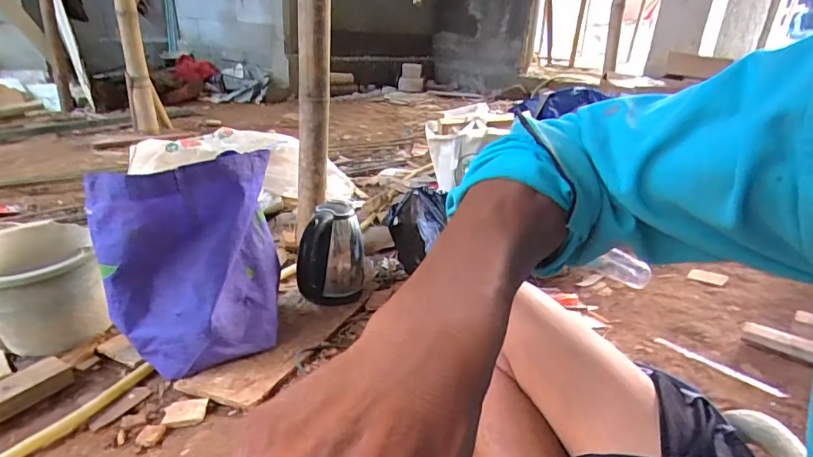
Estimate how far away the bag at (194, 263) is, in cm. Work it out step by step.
Endpoints: (180, 166), (178, 379)
Physical span ≈ 37.8 cm
Span in the image = √((180 - 178)² + (379 - 166)²) = 213 px
Focal length ≈ 480 px
Depth = focal length · physical span / span in the image = 480 · 37.8 / 213 = 85.2 cm
